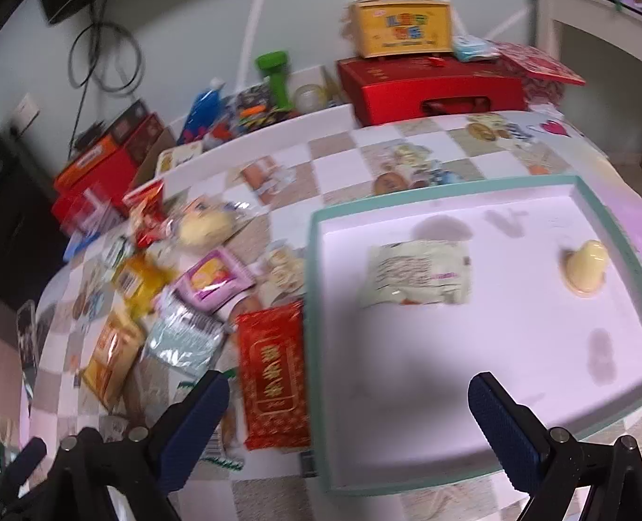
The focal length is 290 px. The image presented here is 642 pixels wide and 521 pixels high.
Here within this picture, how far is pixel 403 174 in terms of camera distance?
0.312 meters

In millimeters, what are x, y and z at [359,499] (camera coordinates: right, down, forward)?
(22, 158, 142)

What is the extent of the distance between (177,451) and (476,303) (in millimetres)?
214

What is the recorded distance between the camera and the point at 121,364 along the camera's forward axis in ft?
0.760

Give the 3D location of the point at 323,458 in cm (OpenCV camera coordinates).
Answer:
(-0.1, 12.3, 14.9)

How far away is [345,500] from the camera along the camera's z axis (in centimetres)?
14.4

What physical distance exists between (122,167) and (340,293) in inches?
21.70

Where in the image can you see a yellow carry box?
(402,24)

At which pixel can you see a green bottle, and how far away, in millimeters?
(275, 75), 549 millimeters

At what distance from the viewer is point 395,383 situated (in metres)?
0.183

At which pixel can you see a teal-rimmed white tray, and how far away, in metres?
(315, 333), 0.205 metres

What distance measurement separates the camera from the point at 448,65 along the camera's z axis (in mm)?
440

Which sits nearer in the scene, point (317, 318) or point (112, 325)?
point (317, 318)

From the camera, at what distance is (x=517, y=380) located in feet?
0.507

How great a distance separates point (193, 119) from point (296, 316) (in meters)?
0.566

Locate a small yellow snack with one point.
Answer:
(585, 268)

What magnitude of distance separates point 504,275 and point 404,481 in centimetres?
17.7

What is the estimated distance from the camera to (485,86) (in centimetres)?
40.2

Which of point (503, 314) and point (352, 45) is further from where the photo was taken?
point (352, 45)

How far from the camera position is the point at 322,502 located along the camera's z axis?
0.146 meters

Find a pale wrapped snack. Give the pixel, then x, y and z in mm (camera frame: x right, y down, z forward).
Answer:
[419, 275], at (73, 10, 208)

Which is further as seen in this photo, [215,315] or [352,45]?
[352,45]

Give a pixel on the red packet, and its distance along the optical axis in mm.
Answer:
(273,375), 201 mm
